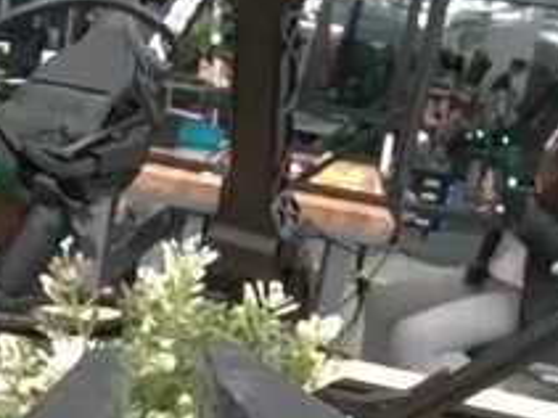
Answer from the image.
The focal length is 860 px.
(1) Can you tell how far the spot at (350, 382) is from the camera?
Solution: 82.3 centimetres.
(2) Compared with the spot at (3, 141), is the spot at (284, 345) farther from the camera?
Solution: Nope.
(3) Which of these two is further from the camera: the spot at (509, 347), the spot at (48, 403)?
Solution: The spot at (509, 347).
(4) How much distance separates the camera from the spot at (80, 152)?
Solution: 41.1 centimetres.
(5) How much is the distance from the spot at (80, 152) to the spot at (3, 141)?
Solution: 4.5 centimetres.
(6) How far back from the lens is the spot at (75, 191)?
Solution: 42.0 centimetres.
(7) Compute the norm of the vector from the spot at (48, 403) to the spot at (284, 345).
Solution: 18.5 centimetres.
